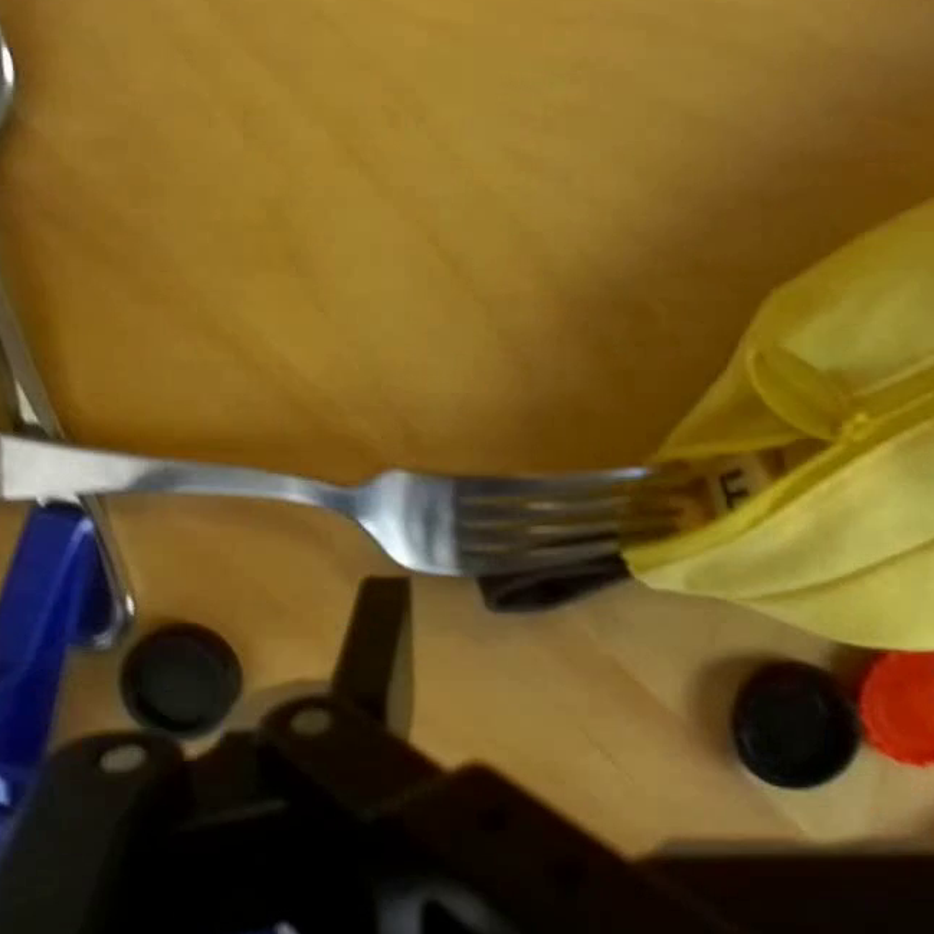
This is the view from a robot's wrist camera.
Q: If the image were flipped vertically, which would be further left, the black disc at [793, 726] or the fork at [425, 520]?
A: the fork
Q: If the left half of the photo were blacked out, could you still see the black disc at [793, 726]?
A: yes
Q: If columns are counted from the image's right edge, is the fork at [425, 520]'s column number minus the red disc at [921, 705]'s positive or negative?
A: positive
